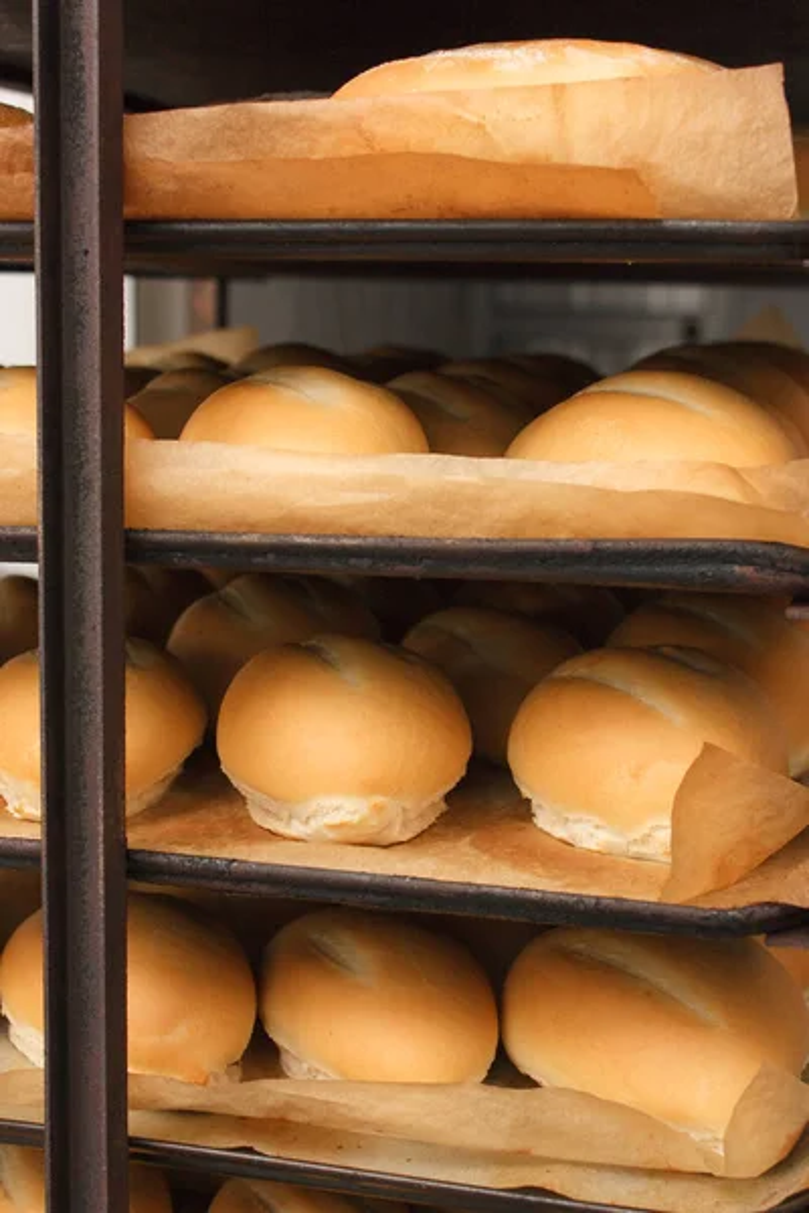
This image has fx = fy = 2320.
Estimate the distance from the camera to the round bread bun seen at column 516, row 67. approximately 79.8 centimetres
